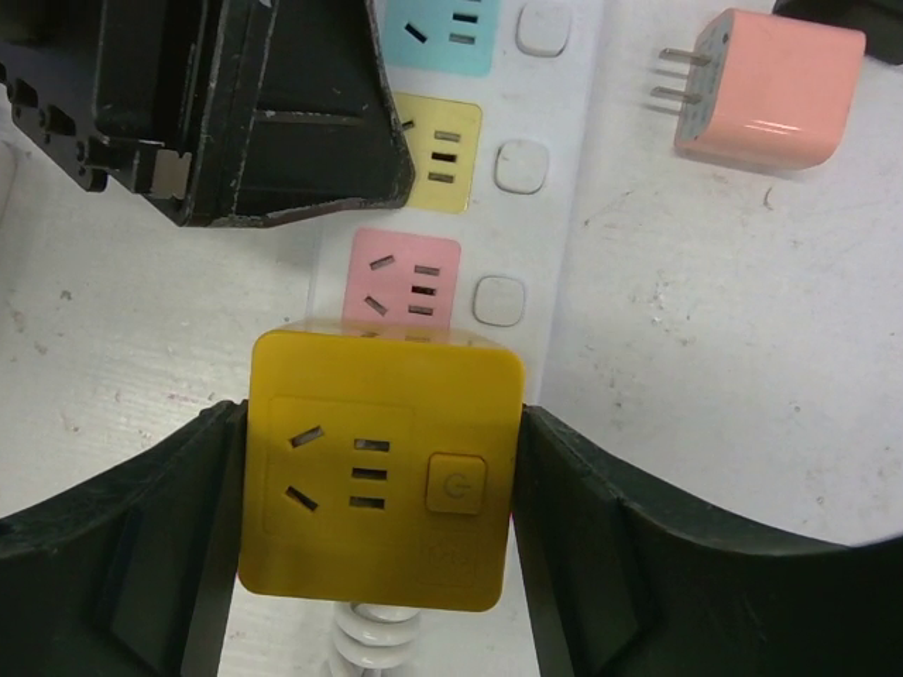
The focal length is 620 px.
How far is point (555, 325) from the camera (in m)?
0.225
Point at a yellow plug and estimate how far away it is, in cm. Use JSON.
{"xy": [383, 402], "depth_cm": 12.8}
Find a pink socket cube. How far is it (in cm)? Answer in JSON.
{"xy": [404, 267], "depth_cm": 19.2}
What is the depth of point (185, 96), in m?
0.112
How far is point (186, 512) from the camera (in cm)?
9.9
